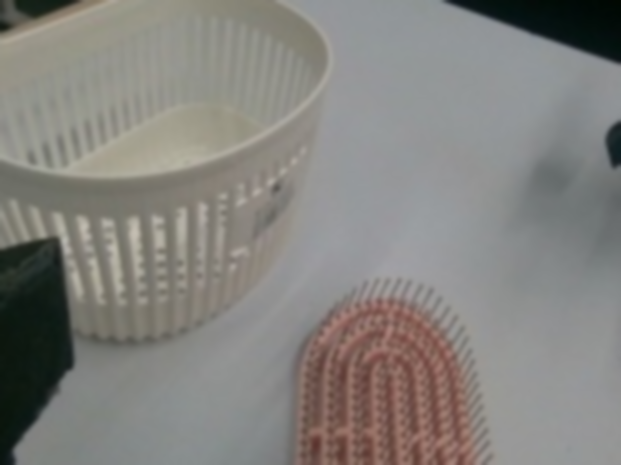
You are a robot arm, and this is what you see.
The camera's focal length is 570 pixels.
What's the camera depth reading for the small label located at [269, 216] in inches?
9.3
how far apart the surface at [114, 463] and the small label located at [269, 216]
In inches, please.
4.4
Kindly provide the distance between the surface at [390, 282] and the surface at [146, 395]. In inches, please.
5.3
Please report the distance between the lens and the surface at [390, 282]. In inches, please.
11.8
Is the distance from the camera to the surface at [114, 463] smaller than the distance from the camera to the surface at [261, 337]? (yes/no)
yes
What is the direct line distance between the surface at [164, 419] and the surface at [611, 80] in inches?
18.3
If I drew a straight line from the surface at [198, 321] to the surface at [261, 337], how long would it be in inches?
1.2
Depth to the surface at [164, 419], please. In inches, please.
9.0
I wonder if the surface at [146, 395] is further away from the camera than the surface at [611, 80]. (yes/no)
no
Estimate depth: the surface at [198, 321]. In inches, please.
10.2
